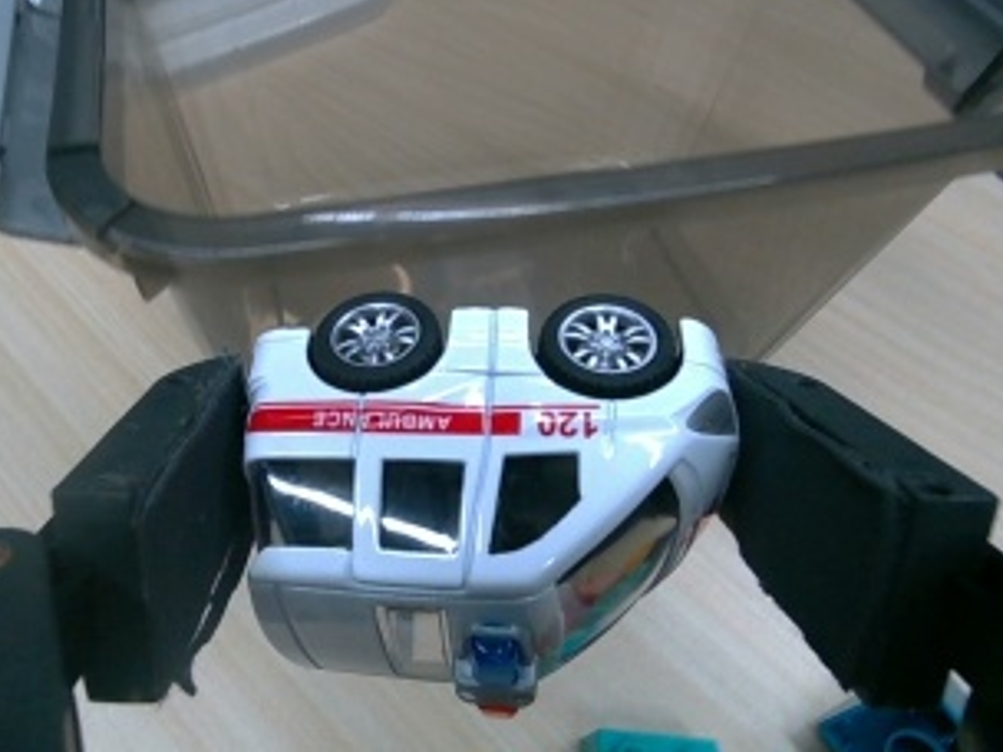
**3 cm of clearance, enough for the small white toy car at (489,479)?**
No

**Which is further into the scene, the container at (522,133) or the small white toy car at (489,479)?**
The farther one is the container.

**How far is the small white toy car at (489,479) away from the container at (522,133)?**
I'd say 28.7 cm.

